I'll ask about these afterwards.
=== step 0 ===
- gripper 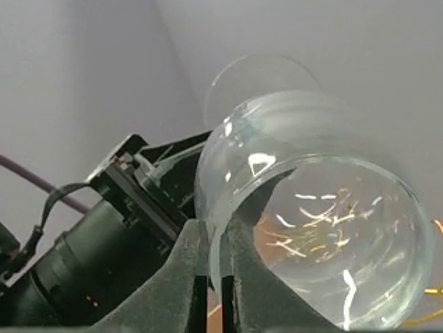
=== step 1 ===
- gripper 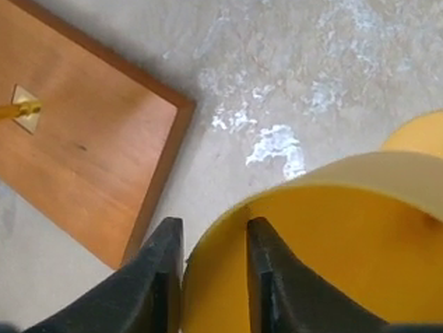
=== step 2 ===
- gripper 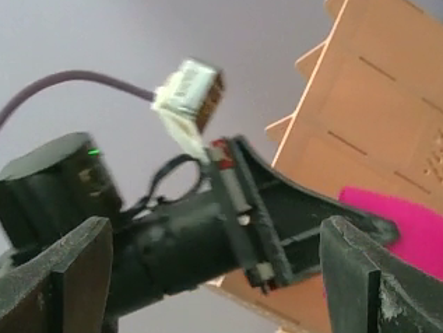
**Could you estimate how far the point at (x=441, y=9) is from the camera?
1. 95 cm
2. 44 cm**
1.

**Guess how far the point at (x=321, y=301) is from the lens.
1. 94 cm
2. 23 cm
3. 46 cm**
3.

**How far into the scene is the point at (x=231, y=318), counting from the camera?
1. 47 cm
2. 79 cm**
2.

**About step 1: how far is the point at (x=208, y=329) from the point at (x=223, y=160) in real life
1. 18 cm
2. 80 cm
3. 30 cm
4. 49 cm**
1.

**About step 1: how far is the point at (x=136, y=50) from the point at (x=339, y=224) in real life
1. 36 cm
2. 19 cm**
2.

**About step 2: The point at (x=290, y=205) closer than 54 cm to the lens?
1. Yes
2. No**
1.

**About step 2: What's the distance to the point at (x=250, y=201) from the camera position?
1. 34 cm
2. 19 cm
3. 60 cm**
1.

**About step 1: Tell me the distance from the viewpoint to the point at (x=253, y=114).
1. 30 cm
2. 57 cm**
1.

